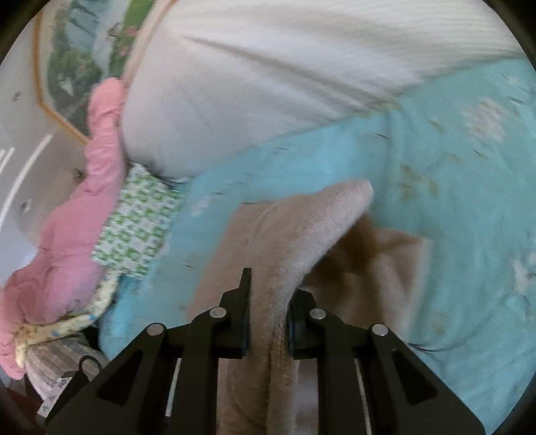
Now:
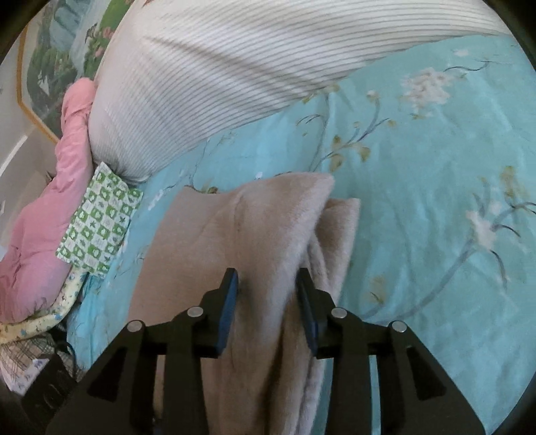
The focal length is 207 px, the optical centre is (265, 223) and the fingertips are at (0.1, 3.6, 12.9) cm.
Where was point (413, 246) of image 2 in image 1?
[469, 287]
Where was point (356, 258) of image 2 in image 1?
[426, 295]
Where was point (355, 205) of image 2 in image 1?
[426, 245]
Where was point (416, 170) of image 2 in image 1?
[477, 213]
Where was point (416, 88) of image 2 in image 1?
[477, 120]
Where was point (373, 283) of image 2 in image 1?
[436, 317]
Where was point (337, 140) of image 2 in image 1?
[404, 169]
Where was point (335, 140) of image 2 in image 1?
[402, 168]
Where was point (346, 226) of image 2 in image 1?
[418, 264]
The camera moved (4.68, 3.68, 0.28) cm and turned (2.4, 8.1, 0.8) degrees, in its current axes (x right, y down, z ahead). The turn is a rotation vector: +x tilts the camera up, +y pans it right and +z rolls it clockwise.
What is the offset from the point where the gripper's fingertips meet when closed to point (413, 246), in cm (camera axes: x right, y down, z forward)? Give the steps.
Match in image 1: (469, 287)
Lens distortion: too large to triangulate
Estimated depth ≈ 11.1 cm
Right of the camera ≈ 9.8 cm
Down from the camera ≈ 1.5 cm
From the fingertips = (right, down, depth) − fingertips = (9.8, 1.5, 11.1) − (0.1, 3.6, 12.9) = (9.7, -2.1, -1.8) cm
Between the fingers? no
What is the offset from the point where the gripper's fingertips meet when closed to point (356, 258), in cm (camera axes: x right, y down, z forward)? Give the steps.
Match in image 1: (426, 295)
Lens distortion: too large to triangulate
Estimated depth ≈ 13.7 cm
Right of the camera ≈ 6.5 cm
Down from the camera ≈ 2.6 cm
From the fingertips = (right, down, depth) − fingertips = (6.5, 2.6, 13.7) − (0.1, 3.6, 12.9) = (6.4, -1.0, 0.8) cm
Between the fingers? no
